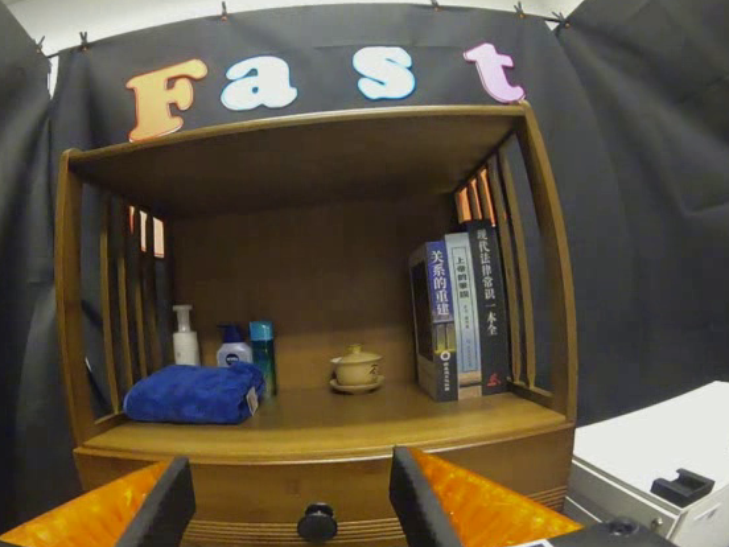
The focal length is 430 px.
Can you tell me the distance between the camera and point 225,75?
118.1 cm

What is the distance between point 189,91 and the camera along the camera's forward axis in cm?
117.2

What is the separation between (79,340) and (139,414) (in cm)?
14.7

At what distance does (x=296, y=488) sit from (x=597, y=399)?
1125 millimetres

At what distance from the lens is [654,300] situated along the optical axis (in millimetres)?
1178

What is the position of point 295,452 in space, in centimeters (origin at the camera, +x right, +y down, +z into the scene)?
(-6.5, 20.9, 40.1)

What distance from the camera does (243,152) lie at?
1.809ft

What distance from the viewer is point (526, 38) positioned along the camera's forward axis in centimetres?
128.4

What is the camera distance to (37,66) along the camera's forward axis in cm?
108.7

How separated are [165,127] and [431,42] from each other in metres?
0.919

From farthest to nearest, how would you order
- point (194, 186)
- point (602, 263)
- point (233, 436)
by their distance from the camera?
point (602, 263) → point (194, 186) → point (233, 436)

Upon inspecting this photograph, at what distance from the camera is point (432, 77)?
1.224 meters

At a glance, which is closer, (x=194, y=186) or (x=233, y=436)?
(x=233, y=436)

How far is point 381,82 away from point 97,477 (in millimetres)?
1299

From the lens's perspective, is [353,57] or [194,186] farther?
[353,57]

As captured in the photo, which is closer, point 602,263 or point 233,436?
point 233,436

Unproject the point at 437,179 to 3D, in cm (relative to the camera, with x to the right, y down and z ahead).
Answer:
(13.7, -19.5, 76.3)

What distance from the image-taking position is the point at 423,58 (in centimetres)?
123.2

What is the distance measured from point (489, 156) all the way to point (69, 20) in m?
1.783

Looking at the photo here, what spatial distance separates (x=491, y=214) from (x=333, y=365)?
1.371ft

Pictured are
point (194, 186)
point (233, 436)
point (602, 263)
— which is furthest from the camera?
point (602, 263)

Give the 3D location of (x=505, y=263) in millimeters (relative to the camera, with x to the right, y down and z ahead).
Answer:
(206, -17, 609)

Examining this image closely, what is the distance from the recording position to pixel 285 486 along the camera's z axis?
374mm
